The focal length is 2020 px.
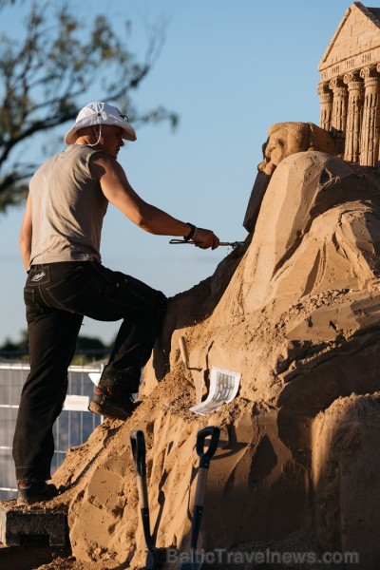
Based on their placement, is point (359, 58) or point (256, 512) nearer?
point (256, 512)

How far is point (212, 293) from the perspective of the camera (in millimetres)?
11076

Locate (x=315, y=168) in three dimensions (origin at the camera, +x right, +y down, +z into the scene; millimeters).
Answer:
(612, -566, 9833)

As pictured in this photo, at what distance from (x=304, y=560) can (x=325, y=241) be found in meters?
1.86

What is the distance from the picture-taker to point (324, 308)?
28.7 ft

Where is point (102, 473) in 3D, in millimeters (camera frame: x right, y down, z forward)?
(-434, 932, 9990)

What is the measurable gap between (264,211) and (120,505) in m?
1.63

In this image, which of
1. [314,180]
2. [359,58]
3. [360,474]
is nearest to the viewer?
[360,474]

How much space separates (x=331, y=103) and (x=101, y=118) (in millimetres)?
5732

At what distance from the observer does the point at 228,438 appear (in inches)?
327

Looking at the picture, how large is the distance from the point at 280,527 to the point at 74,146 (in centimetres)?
276

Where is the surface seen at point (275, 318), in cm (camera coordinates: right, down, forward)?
(38, 15, 901)

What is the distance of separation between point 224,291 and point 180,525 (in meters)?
2.77

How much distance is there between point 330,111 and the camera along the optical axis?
15.5 m

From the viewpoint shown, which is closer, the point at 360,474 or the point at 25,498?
the point at 360,474

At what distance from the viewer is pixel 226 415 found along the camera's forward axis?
8412mm

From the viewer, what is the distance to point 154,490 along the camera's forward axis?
29.8ft

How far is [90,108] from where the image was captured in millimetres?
10290

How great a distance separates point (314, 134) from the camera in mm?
11226

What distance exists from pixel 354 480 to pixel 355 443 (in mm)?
148

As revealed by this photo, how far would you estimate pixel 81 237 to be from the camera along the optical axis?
32.7 ft

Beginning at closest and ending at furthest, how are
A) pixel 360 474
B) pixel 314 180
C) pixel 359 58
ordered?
pixel 360 474, pixel 314 180, pixel 359 58

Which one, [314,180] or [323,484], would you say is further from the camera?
[314,180]
